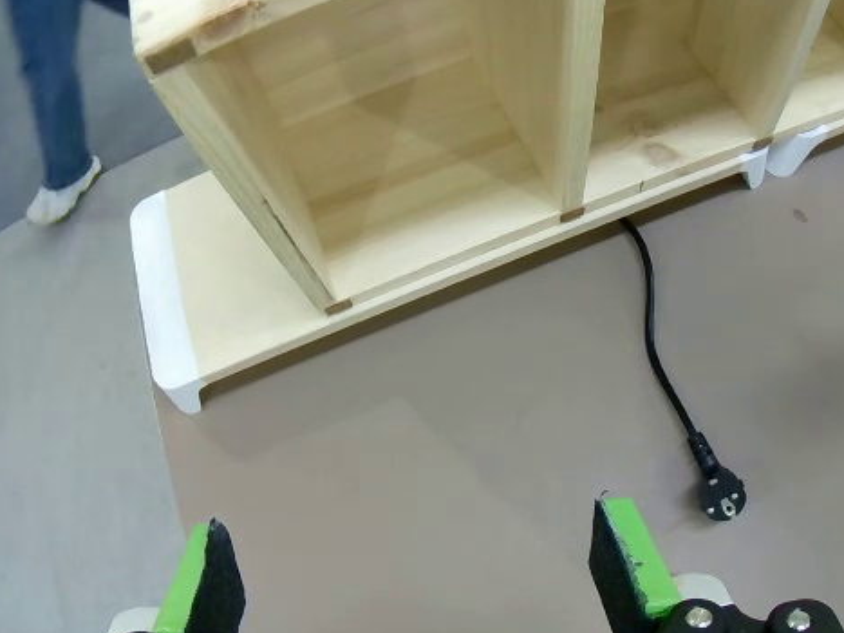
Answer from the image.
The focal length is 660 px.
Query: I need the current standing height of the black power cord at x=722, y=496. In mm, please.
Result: 36mm
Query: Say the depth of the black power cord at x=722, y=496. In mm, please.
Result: 433mm
